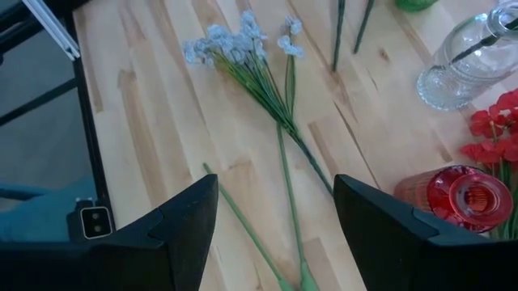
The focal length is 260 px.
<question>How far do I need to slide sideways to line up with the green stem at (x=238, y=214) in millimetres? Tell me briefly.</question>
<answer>Close to 37 millimetres left.</answer>
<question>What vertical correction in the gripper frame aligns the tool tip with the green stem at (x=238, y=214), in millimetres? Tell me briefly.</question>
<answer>You'd move 155 millimetres down.</answer>
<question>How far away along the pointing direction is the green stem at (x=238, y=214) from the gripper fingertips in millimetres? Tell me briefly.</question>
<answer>Around 197 millimetres forward.</answer>
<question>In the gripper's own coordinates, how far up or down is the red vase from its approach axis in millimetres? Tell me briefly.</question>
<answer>Nudge it 40 millimetres down.</answer>
